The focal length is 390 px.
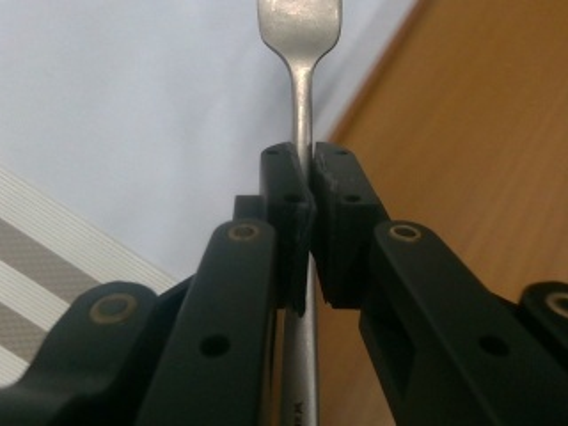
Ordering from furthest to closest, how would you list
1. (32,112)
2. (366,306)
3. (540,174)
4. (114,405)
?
(540,174) → (32,112) → (366,306) → (114,405)

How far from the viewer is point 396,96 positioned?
148 mm

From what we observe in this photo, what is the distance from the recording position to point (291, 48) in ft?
0.364

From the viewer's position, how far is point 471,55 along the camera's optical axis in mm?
154

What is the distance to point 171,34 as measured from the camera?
0.142 metres

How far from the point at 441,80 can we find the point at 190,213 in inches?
4.30

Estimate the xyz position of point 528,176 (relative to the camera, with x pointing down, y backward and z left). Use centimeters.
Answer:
(-1.4, -15.3, -9.6)

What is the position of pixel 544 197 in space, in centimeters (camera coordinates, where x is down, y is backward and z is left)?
(-0.6, -15.3, -10.3)

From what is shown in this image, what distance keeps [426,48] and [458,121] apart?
0.031 meters

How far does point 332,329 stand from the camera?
13.8 cm

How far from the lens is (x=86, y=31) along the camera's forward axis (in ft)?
0.451

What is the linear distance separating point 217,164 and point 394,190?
6.7cm

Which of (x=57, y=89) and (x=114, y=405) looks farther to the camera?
(x=57, y=89)

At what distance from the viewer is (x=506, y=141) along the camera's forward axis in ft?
0.502

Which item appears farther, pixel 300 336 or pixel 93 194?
pixel 93 194

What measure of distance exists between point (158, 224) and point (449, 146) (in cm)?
11.4

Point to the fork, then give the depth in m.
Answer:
[302, 84], 0.111 m

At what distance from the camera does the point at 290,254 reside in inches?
3.40
